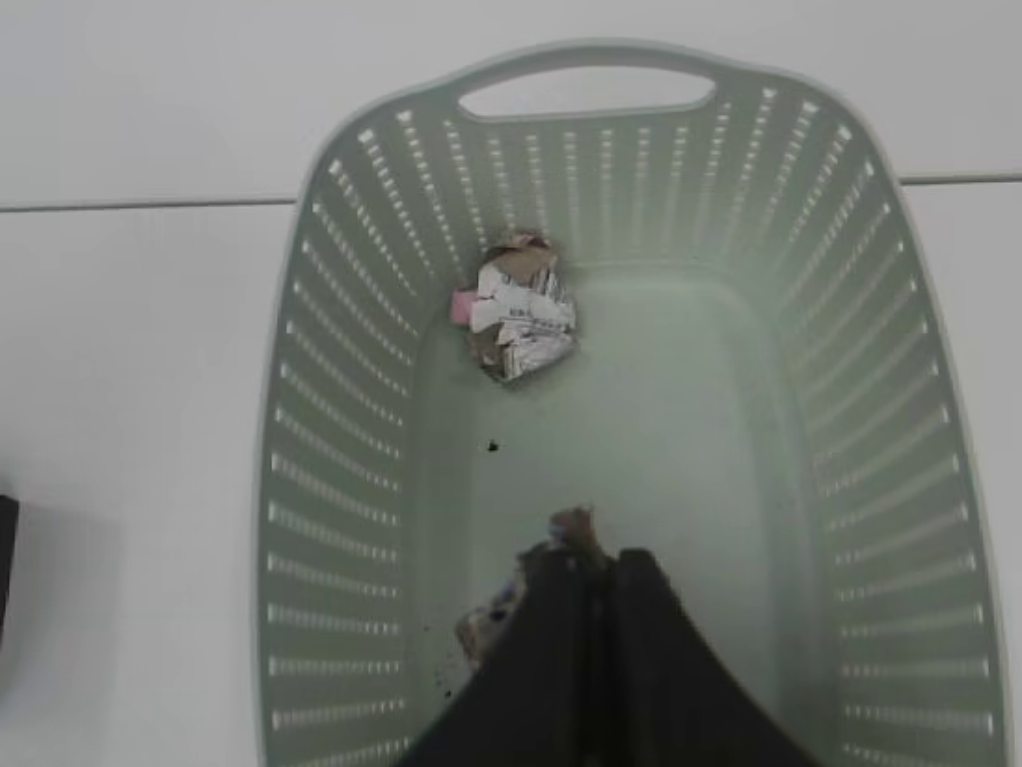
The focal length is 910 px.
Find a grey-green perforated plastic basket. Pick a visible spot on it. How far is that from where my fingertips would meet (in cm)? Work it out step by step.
Where the fingertips would meet: pixel (590, 578), depth ≈ 12.1 cm
Grey-green perforated plastic basket: pixel (754, 421), depth ≈ 29.9 cm
Forward = object depth − fingertip depth = 29.9 − 12.1 = 17.8 cm
Right of the fingertips ≈ 5.2 cm
Down from the fingertips ≈ -1.4 cm
Straight-line distance = √(forward² + right² + down²) = √(17.8² + 5.2² + (-1.4)²) = 18.6 cm
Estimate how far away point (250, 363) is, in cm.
30.9
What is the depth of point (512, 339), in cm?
27.9
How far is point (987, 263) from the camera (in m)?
0.319
